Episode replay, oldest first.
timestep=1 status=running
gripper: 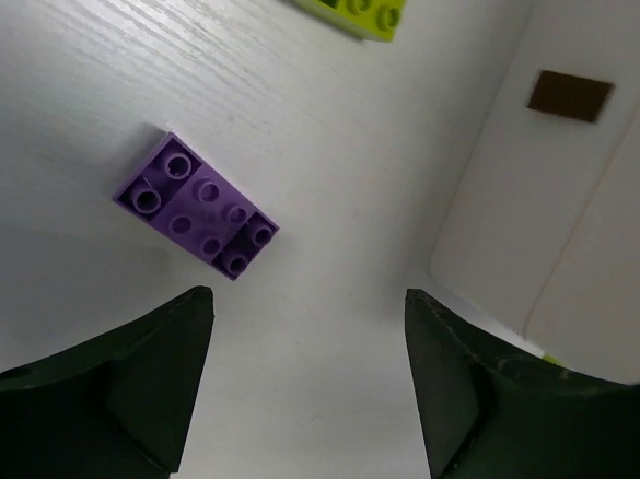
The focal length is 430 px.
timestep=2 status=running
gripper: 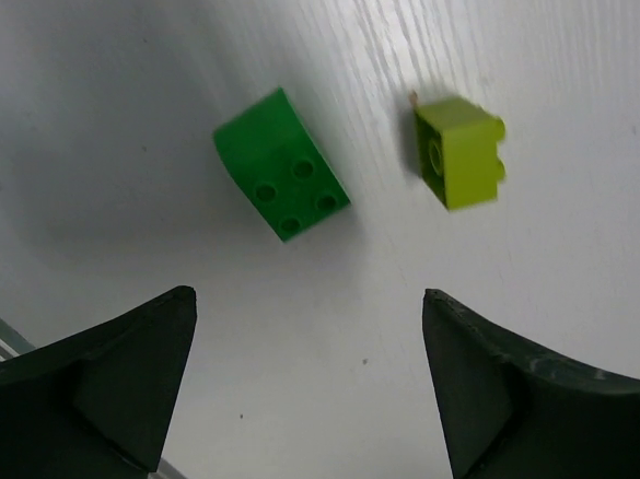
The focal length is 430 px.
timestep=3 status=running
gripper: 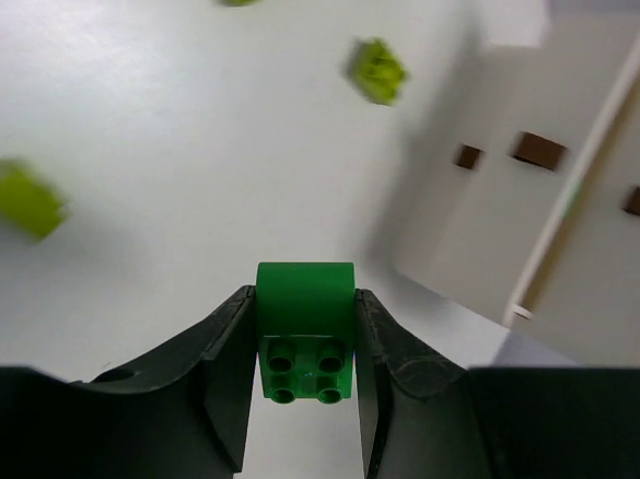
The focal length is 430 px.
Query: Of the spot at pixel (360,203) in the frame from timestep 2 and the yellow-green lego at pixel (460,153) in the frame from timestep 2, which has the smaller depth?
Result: yellow-green lego at pixel (460,153) in the frame from timestep 2
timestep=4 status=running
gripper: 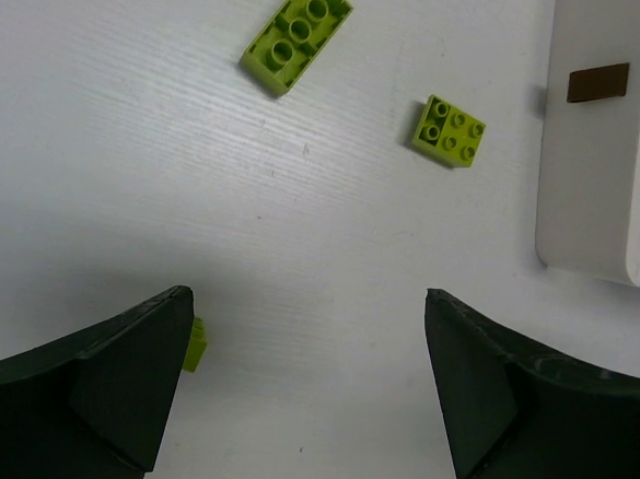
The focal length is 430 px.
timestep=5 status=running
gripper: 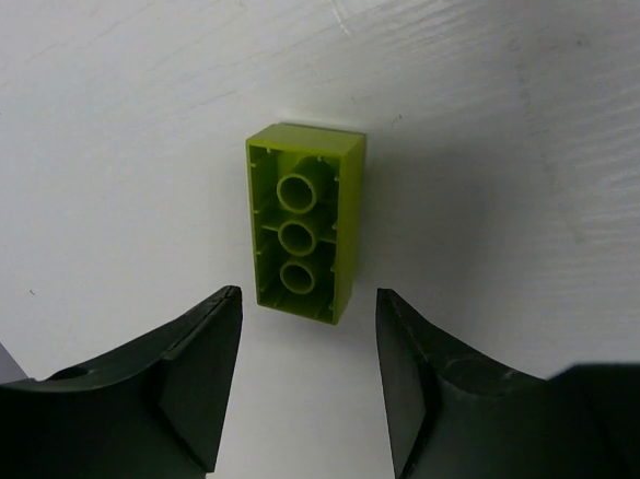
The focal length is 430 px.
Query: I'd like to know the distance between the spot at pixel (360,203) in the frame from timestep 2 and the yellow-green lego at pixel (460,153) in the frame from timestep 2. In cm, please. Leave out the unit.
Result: 5.2
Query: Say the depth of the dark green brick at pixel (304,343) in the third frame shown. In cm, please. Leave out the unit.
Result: 13.8
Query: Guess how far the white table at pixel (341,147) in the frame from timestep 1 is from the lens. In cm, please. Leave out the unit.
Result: 21.6
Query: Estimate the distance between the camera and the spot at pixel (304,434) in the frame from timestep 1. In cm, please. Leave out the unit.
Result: 30.3
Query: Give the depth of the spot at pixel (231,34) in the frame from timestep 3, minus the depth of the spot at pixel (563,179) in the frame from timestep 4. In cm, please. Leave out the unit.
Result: -5.7
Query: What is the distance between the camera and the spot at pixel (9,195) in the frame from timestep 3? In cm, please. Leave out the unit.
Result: 18.9
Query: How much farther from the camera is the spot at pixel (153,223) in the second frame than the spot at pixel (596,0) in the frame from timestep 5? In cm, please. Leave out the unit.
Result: 7.7
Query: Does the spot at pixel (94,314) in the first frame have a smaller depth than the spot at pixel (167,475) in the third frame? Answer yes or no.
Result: No
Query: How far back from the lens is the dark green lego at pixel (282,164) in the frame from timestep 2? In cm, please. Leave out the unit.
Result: 15.4
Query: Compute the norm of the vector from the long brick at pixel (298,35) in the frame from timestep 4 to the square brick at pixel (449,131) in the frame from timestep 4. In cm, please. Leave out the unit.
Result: 11.5
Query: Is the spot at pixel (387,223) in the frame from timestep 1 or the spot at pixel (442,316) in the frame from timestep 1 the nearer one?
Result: spot at pixel (442,316) in the frame from timestep 1
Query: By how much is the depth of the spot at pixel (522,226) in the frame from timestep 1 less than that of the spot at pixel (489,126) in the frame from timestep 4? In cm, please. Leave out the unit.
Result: 8.4
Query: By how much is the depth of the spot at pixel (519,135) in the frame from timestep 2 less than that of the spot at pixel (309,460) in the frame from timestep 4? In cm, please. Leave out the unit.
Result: 12.6
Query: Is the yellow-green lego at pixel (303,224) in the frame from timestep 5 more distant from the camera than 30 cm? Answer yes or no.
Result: No
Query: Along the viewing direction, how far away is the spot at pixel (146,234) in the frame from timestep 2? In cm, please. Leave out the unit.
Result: 18.2
